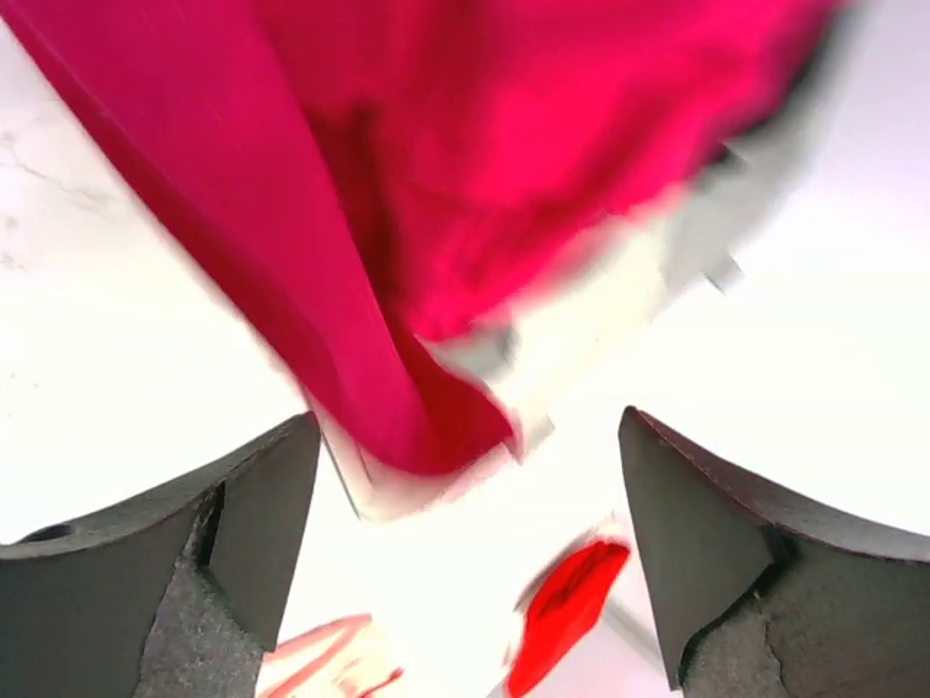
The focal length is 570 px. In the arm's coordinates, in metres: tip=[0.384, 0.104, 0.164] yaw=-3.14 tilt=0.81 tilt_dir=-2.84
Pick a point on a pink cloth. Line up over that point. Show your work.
Pink cloth: pixel (372, 167)
Spot straight below the gripper: (202, 235)
Offset right in the picture ≈ 0.051 m
Offset up in the picture ≈ 0.029 m
Picture right, in the arm's axes = (cos(yaw), sin(yaw)) = (cos(-3.14), sin(-3.14)) = (-1.000, -0.002)
Picture up, in the arm's axes = (-sin(yaw), cos(yaw)) = (0.002, -1.000)
Move = offset right × picture right + offset up × picture up = 0.051 × (-1.000, -0.002) + 0.029 × (0.002, -1.000) = (-0.051, -0.029) m
Target = tip + move = (0.384, 0.104) + (-0.051, -0.029) = (0.333, 0.075) m
Length of the move = √((-0.051)² + (-0.029)²) = 0.059 m
Lined up before moving (within 0.02 m)? 0.059 ≥ 0.02, so no
